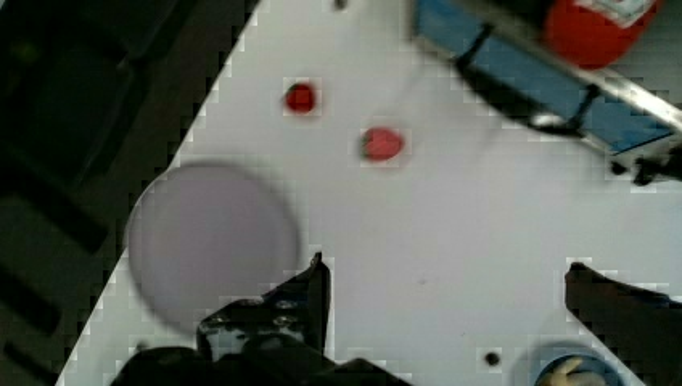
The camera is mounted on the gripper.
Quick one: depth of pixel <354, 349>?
561 mm
